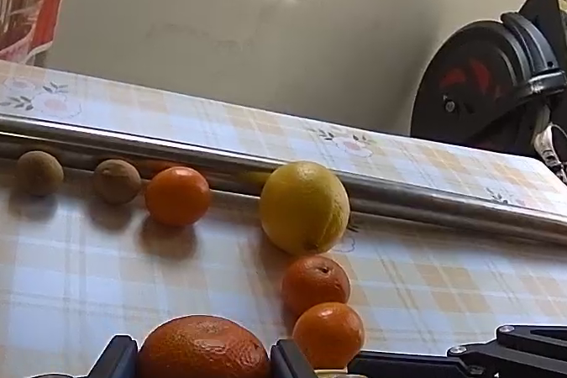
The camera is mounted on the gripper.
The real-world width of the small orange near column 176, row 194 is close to 3.9 cm.
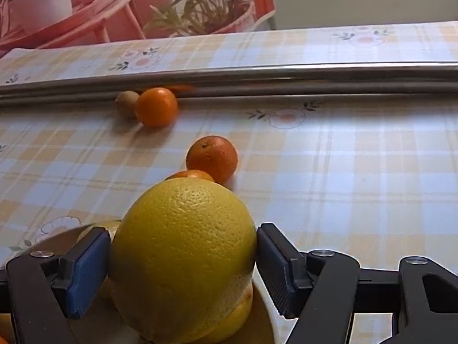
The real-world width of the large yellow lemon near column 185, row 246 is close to 4.3 cm.
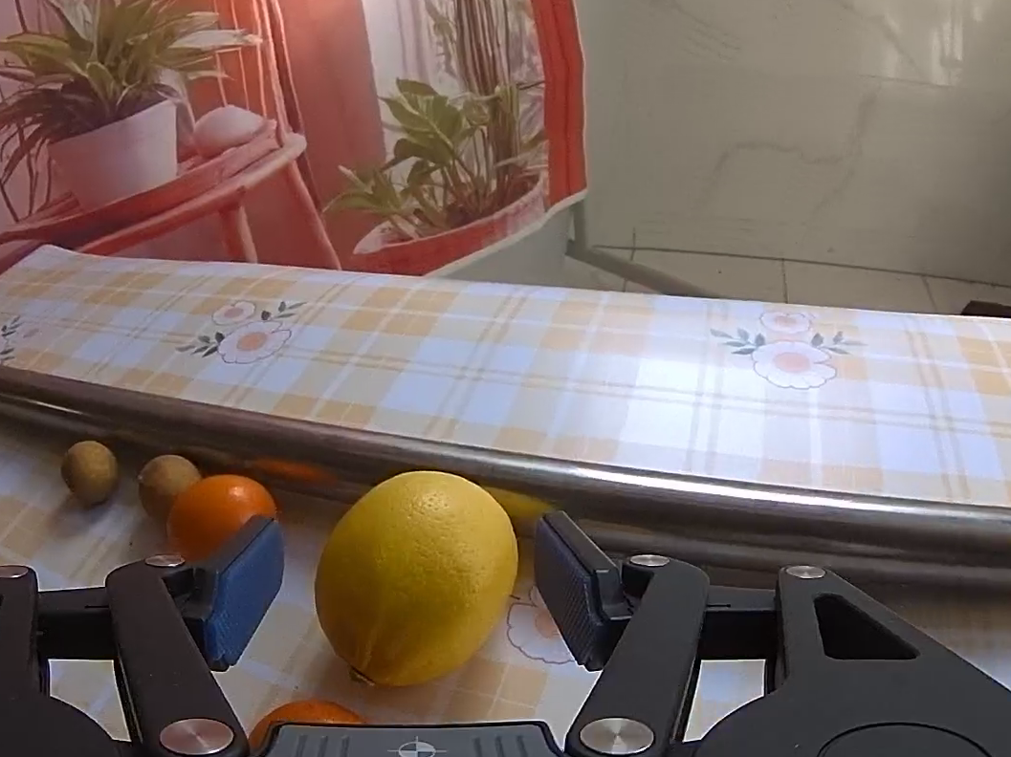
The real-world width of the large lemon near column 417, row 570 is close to 6.0 cm.
